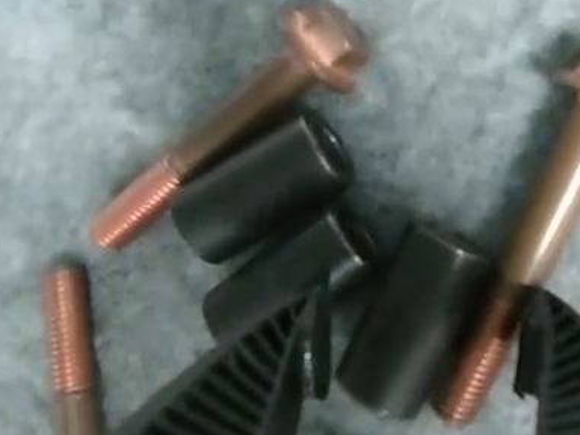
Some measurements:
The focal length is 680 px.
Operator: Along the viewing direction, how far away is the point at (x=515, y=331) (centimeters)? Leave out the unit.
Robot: 12.1
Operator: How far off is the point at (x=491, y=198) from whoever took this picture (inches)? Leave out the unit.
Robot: 4.9
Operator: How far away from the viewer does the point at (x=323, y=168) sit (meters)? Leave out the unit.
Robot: 0.125
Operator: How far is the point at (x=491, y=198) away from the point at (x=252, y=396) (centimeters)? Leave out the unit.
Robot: 5.6
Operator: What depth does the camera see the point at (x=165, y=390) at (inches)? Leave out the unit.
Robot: 4.0
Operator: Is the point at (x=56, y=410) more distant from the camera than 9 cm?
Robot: yes
